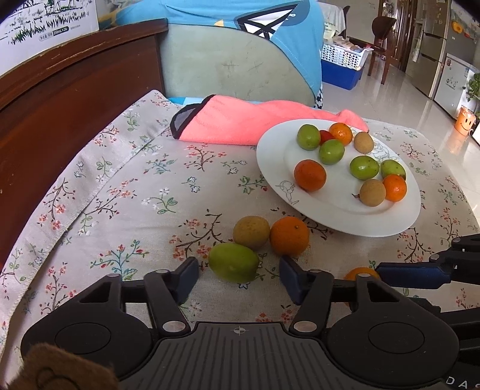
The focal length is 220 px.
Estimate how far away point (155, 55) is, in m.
0.34
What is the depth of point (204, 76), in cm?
39.0
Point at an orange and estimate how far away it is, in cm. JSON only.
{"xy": [289, 235], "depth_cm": 15.8}
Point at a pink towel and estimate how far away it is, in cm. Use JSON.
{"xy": [255, 123], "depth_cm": 28.0}
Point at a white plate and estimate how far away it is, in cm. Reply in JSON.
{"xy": [271, 167], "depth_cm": 22.3}
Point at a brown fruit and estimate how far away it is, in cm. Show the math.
Pixel: (251, 232)
Endpoints: (235, 224), (268, 238)
Size in the image = sqrt((268 - 235)^2 + (238 - 224)^2) = 36 px
Real size: about 2.7 cm
Depth = focal length * real size / size in the image = 220 * 2.7 / 36 = 16.5 cm
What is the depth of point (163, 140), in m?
0.30
